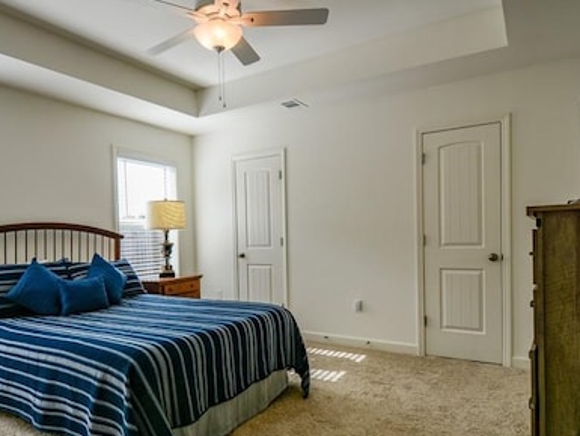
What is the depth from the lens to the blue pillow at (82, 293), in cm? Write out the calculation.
Edge pixels: (60, 299), (106, 291)
True span parallel to the image plane ≈ 34.9 cm
Span in pixels = √((106 - 60)² + (299 - 291)²) = 47 px
Focal length ≈ 440 px
Distance from the camera = focal length × true span / span in pixels = 440 × 34.9 / 47 = 326.7 cm
